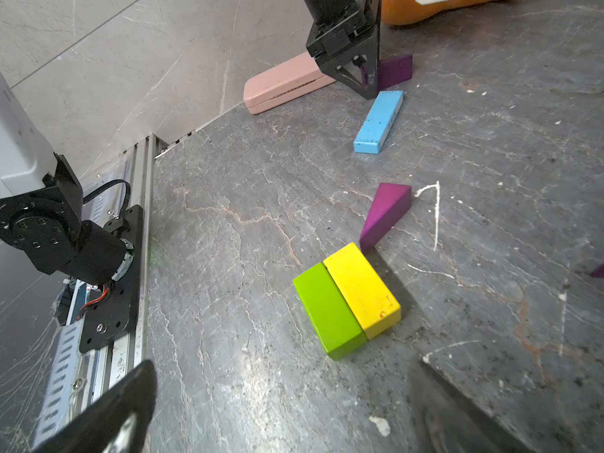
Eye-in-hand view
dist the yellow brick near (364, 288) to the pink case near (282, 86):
33cm
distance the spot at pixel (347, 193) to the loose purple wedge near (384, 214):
7cm
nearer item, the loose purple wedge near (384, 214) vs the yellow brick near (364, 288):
The yellow brick
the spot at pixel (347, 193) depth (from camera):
28cm
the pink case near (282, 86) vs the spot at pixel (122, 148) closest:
The pink case near (282, 86)
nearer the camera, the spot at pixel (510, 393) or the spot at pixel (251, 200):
The spot at pixel (510, 393)
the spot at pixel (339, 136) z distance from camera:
33cm
